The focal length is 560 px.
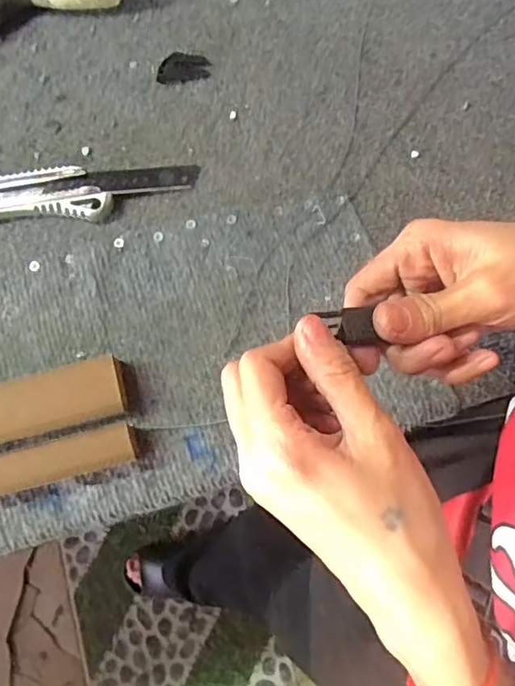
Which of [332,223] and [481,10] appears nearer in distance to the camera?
[332,223]

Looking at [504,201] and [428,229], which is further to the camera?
[504,201]

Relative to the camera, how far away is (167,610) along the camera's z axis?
46.22 inches

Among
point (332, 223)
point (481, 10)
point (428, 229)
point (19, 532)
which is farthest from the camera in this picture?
point (481, 10)

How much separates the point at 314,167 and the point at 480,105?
13.0 centimetres

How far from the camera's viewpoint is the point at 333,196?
382 mm

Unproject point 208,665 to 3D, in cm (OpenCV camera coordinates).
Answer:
(-10.0, 65.9, 117.4)

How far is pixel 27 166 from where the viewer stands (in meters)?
0.388

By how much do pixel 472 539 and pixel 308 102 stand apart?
0.303 m

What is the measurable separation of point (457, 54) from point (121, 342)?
319mm

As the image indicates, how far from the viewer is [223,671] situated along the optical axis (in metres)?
1.172

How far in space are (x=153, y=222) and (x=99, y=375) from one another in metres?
0.113

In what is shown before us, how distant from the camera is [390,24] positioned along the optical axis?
1.348ft

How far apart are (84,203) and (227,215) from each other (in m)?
0.094

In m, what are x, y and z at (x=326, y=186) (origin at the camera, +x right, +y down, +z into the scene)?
(0.047, -0.109, 0.384)

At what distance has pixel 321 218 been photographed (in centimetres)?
37.8

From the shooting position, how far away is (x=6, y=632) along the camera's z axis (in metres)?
1.197

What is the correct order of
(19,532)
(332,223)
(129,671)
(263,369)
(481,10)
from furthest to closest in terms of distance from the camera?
(129,671)
(481,10)
(332,223)
(19,532)
(263,369)

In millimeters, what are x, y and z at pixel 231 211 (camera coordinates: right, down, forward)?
(-18, -89, 376)

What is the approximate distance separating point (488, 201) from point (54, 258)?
11.57 inches

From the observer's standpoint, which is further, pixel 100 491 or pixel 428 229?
pixel 100 491

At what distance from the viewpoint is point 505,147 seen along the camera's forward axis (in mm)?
385

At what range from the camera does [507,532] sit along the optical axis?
0.285 metres
